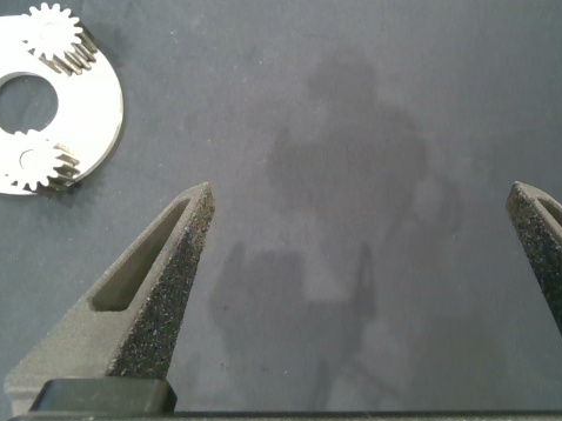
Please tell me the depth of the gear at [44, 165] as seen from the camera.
It's 0.279 m away.
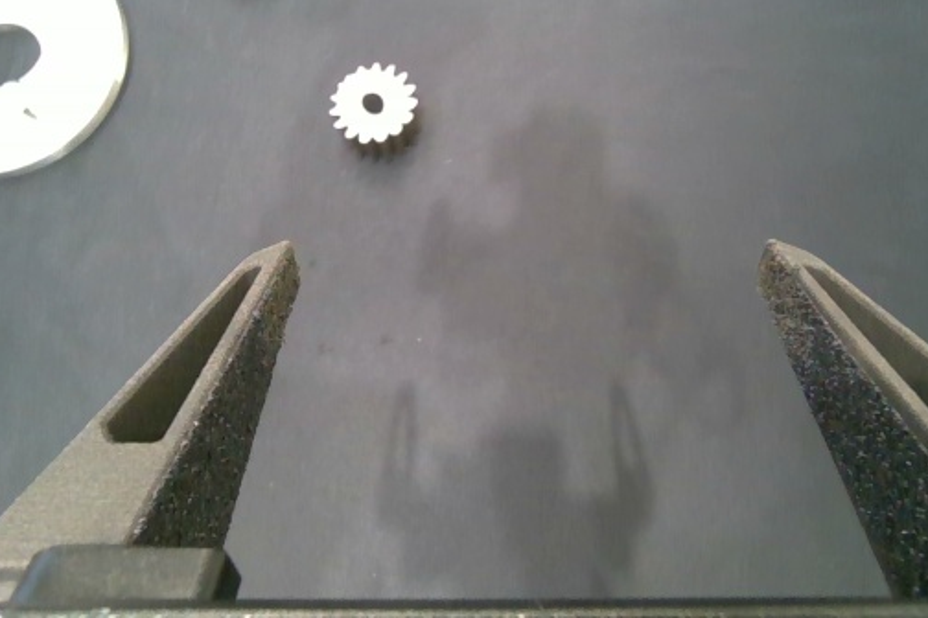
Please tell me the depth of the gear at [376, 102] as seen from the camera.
It's 0.314 m away.
